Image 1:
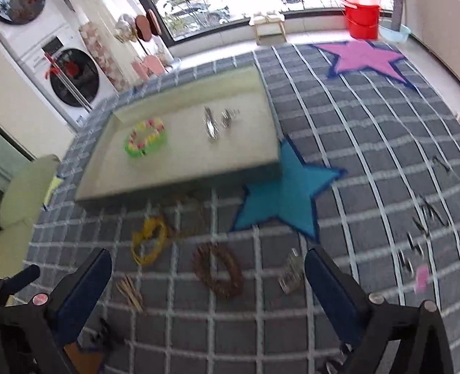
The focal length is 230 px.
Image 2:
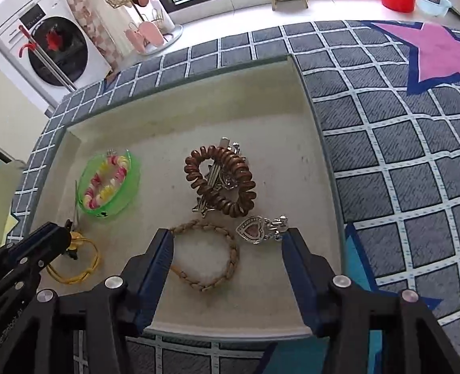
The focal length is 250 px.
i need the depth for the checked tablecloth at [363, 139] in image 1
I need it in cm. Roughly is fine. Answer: 24 cm
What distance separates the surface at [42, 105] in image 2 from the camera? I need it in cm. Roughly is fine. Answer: 108 cm
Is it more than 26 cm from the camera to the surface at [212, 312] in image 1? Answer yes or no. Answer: no
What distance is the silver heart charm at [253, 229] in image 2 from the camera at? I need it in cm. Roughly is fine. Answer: 16 cm
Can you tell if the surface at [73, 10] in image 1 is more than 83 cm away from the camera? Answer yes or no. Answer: yes
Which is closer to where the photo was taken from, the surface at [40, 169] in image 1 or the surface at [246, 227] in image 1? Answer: the surface at [246, 227] in image 1
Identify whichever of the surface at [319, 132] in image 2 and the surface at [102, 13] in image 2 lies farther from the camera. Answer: the surface at [102, 13] in image 2
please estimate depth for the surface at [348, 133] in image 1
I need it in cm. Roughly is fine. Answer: 25 cm
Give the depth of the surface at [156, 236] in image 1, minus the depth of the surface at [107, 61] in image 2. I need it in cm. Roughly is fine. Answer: -130 cm
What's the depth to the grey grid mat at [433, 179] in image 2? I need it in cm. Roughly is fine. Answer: 14 cm
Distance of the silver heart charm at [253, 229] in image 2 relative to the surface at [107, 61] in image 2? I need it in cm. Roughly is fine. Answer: 195 cm
